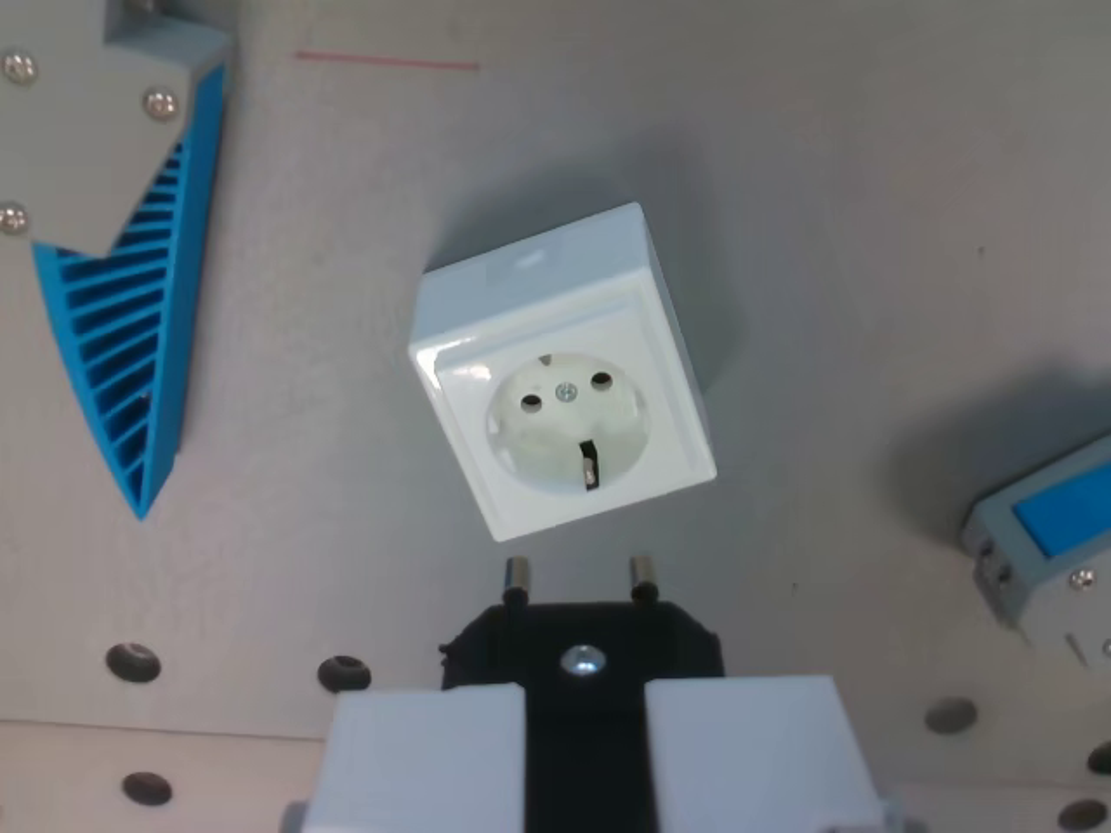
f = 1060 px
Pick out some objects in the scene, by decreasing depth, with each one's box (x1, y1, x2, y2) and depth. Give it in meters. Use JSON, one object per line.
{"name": "gray blue device", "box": [962, 436, 1111, 672], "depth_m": 0.300}
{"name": "white power socket", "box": [410, 203, 717, 541], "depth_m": 0.262}

